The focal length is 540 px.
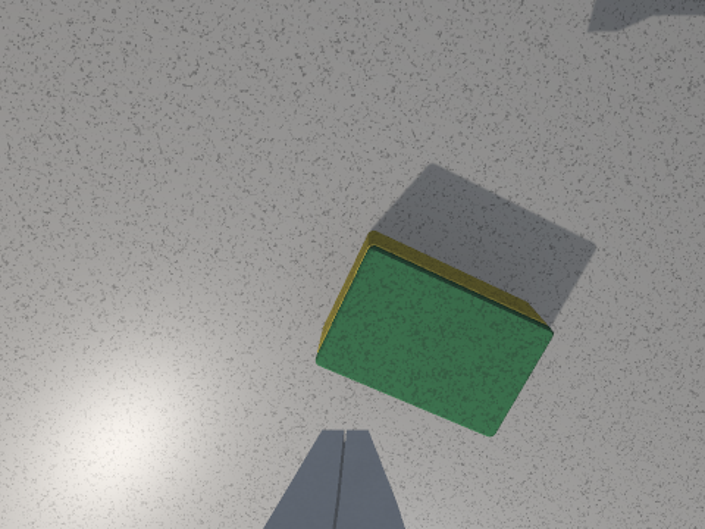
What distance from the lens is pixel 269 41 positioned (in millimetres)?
237

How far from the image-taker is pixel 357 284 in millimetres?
222

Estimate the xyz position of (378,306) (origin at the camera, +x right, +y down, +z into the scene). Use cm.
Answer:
(1.1, 1.8, 22.4)

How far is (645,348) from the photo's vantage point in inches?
10.53

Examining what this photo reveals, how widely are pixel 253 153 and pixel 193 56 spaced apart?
1.87 inches

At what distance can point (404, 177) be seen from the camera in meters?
0.249

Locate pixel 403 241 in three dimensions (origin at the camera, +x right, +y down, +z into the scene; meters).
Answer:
(0.025, -0.011, 0.257)

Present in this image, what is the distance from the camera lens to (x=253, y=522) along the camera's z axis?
300 mm

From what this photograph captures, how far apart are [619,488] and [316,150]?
0.246 meters

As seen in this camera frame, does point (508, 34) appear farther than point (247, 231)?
No

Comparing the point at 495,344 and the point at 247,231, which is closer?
the point at 495,344

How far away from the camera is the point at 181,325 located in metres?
0.272

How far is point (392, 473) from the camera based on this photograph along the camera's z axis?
0.290 m

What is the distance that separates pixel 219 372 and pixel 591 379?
0.632 feet

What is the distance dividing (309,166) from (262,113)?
0.101ft

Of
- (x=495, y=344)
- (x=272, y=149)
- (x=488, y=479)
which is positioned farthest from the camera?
(x=488, y=479)

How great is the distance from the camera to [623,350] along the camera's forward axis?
268mm
